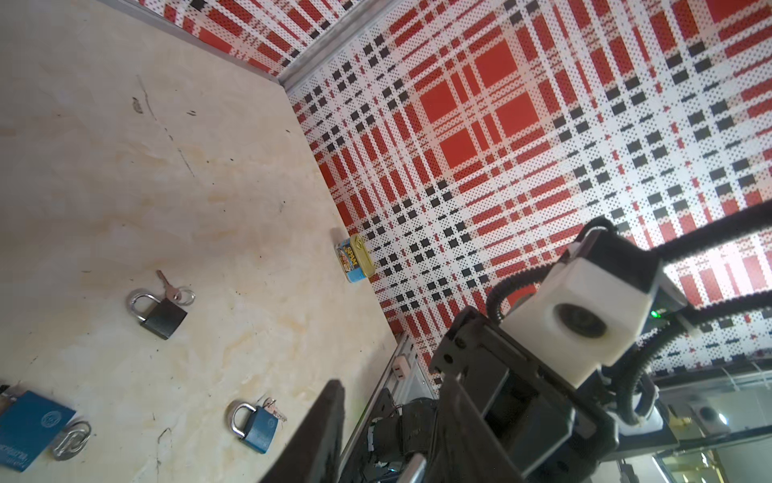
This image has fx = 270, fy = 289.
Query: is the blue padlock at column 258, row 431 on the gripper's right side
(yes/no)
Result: no
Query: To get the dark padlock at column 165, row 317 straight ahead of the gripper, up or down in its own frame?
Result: down
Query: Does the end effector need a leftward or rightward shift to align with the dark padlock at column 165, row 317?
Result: left
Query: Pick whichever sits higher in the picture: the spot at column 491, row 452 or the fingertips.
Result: the fingertips
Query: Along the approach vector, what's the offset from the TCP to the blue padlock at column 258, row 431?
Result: 0.136 metres
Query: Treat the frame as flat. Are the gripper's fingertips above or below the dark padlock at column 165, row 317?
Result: below
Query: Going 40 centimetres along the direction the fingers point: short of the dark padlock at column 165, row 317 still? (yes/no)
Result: no
